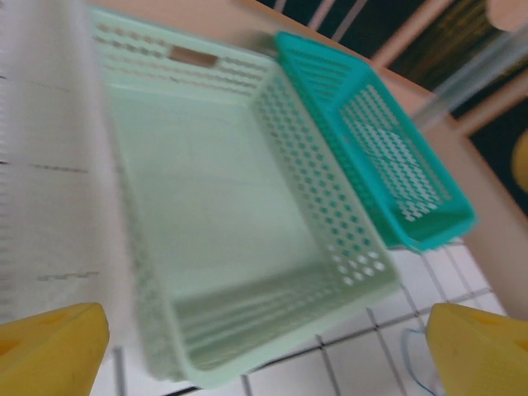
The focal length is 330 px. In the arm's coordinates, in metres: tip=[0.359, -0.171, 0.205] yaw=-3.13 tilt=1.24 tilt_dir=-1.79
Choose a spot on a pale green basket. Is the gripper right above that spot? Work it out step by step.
Pale green basket: pixel (305, 181)
Where the gripper would land: below the image
Offset right in the image: about 0.164 m
Offset up in the image: about 0.261 m
Image right, in the arm's axes = (cos(yaw), sin(yaw)) = (cos(-3.13), sin(-3.13)) = (-1.000, -0.012)
Image up, in the arm's axes = (-sin(yaw), cos(yaw)) = (0.012, -1.000)
Move = offset right * image right + offset up * image up = 0.164 * (-1.000, -0.012) + 0.261 * (0.012, -1.000) = (-0.161, -0.263) m
Target = tip + move = (0.359, -0.171) + (-0.161, -0.263) = (0.198, -0.434) m
Length of the move = sqrt((-0.161)^2 + (-0.263)^2) = 0.308 m
Lined up (within 0.02 m)? 0.308 >= 0.02, so no
